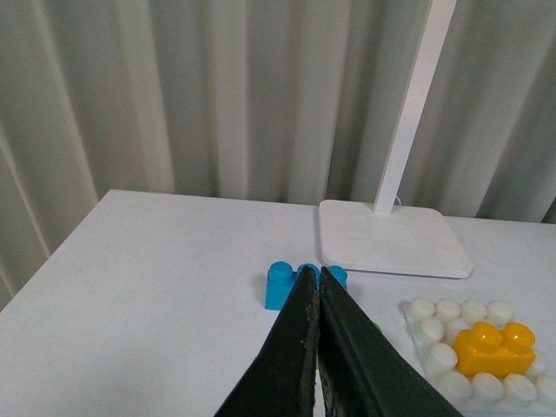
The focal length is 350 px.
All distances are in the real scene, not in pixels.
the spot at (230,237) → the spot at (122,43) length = 359 mm
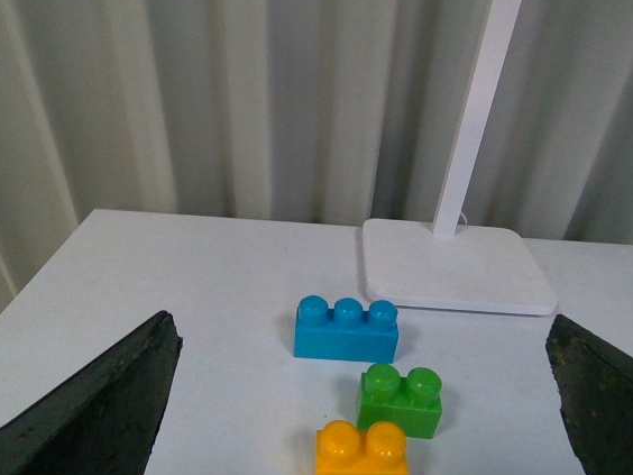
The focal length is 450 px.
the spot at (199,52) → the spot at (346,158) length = 241 mm
